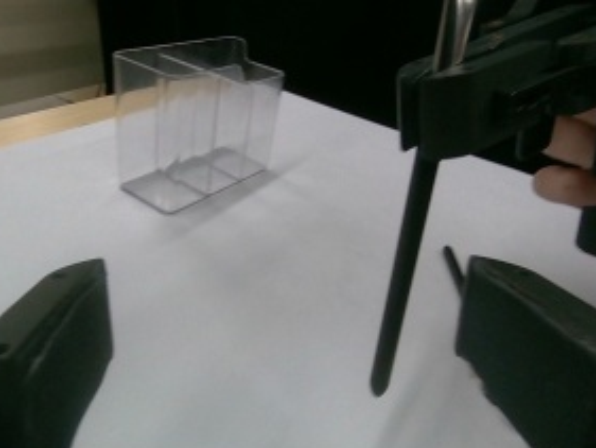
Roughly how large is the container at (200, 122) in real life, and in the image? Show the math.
Actual span ≈ 12.3 cm
Edge pixels: (196, 42), (202, 199)
Span in the image = √((202 − 196)² + (199 − 42)²) = 157 px
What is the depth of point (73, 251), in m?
0.288
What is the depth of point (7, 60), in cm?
143.9
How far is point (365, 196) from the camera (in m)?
0.398
